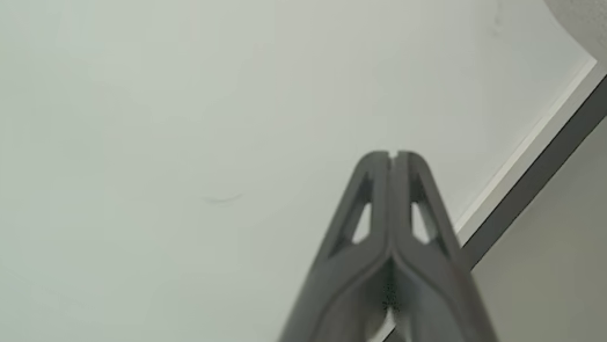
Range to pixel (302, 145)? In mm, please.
roughly 674 mm

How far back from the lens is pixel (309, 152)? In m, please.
roughly 0.679 m

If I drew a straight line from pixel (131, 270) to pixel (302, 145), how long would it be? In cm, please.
roughly 28.4 cm

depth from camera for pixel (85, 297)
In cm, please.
roughly 79.3 cm

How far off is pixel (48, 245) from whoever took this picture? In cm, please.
roughly 74.3 cm

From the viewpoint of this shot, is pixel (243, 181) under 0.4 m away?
no

